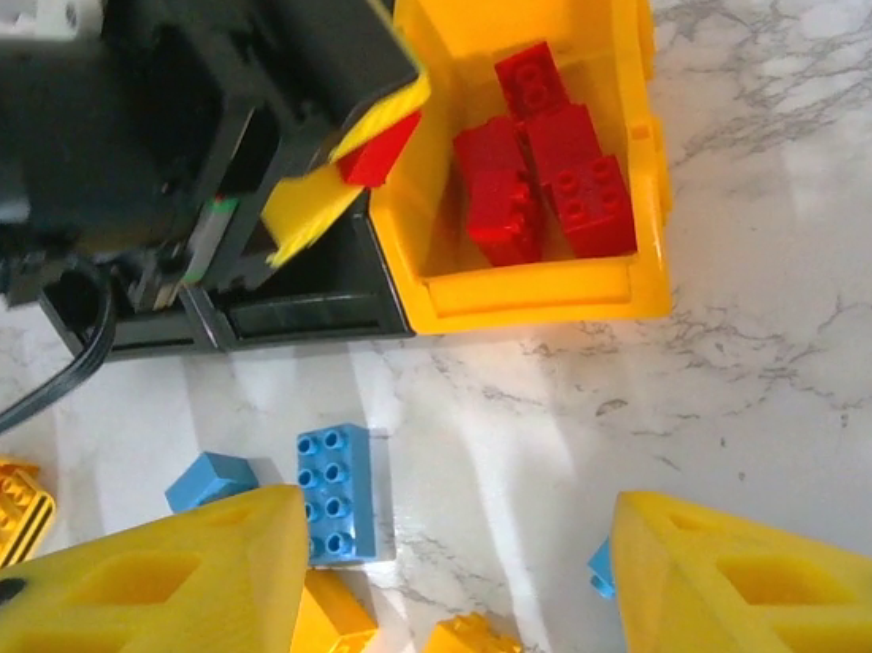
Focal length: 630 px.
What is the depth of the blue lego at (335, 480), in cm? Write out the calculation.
Actual span ≈ 6.3 cm
Edges: (331, 426), (341, 562)
Apparent span = √((341 - 331)² + (562 - 426)²) = 136 px
Distance = focal length × actual span / apparent span = 630 × 6.3 / 136 = 29.2 cm
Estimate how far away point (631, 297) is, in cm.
26.0
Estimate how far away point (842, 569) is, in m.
0.066
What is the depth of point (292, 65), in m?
0.165
